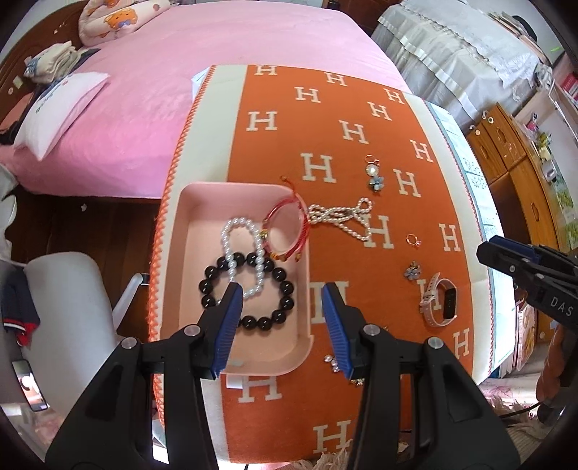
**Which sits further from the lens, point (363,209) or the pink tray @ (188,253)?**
point (363,209)

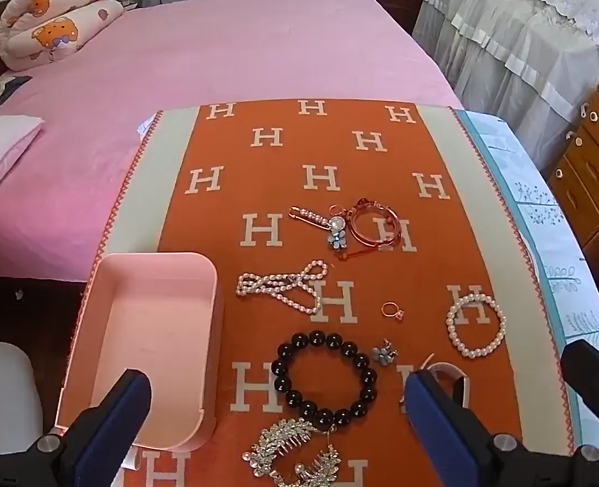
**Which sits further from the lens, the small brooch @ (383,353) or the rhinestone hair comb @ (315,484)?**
the small brooch

